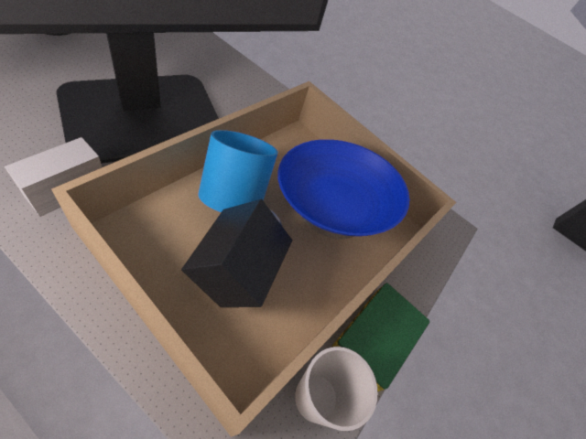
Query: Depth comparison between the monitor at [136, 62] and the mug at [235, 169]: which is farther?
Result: The monitor.
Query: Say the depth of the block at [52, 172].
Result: 0.388 meters.
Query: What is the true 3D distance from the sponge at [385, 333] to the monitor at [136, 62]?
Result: 0.479 meters.
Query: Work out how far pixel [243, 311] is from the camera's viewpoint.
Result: 0.406 meters.
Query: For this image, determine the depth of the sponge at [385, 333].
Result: 0.406 meters.
